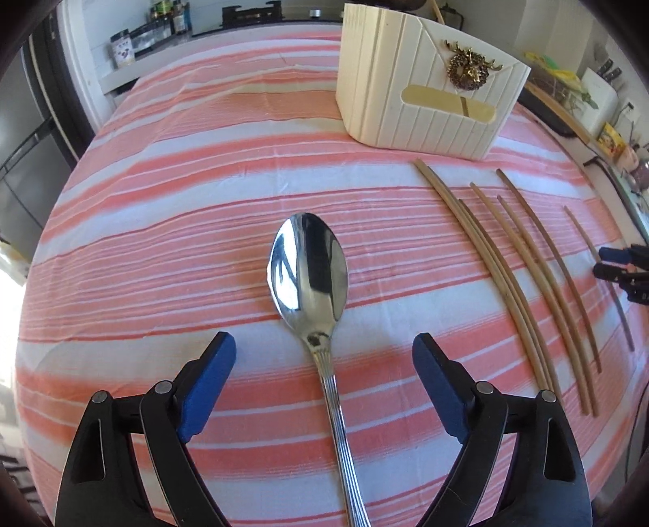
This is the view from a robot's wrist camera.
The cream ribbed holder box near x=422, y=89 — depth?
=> about 145 mm
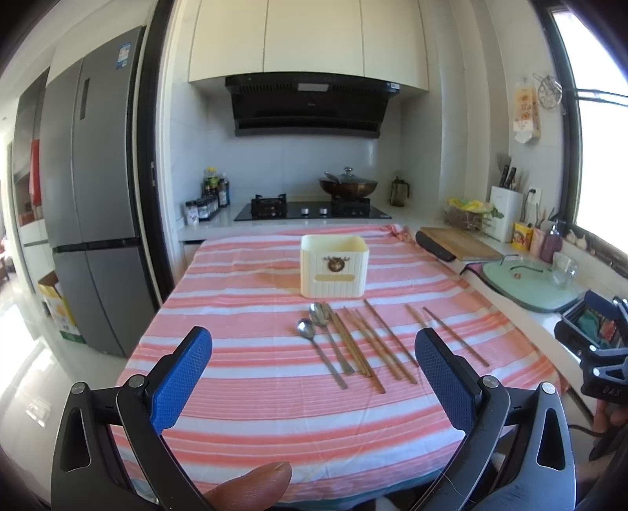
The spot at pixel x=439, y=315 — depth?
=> about 518 mm
